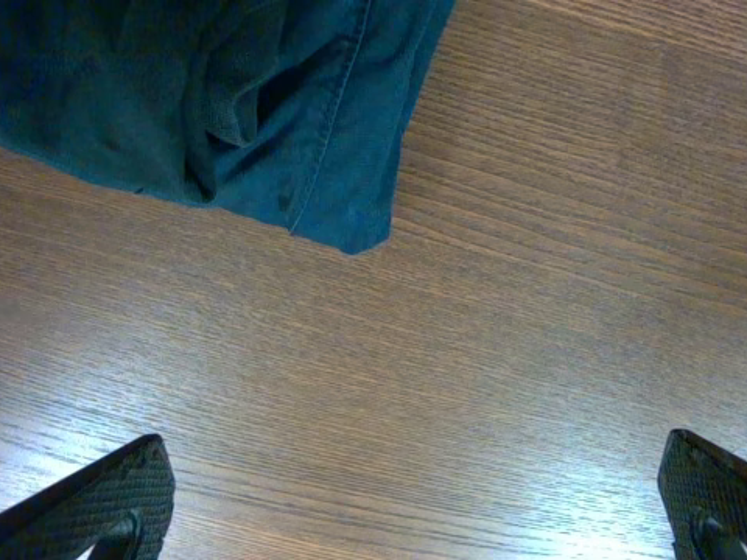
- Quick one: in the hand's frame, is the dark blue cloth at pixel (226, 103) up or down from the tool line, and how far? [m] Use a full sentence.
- The up/down move of the end effector in its own frame that lines it up with the dark blue cloth at pixel (226, 103) is 0.053 meters up.
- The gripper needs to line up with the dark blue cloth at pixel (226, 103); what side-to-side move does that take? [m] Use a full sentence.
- I need to move sideways to line up with the dark blue cloth at pixel (226, 103), and the move is 0.058 meters left.
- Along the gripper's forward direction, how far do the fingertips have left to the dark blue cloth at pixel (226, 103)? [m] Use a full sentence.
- Along the tool axis, the dark blue cloth at pixel (226, 103) sits beyond the tool tip by 0.091 meters.
